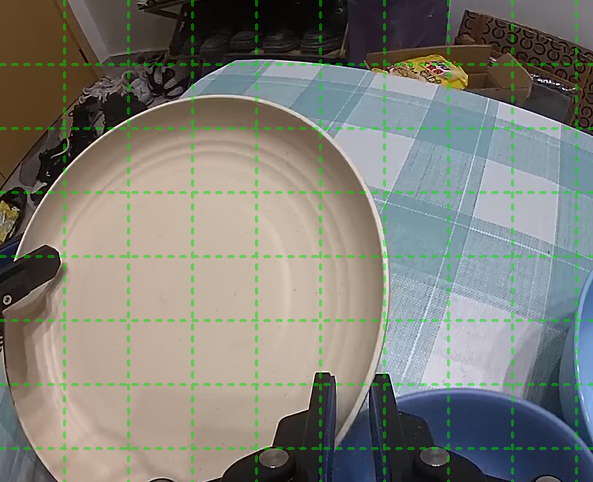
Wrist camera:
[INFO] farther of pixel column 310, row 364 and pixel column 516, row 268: pixel column 516, row 268
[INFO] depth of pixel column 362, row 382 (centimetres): 12
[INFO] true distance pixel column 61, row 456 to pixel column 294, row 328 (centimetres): 13
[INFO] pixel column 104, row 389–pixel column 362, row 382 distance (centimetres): 13
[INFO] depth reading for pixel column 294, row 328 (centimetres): 15
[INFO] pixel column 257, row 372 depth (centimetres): 15
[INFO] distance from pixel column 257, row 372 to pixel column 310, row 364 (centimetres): 2
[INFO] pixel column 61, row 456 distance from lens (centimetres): 13
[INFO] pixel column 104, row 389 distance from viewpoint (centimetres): 16
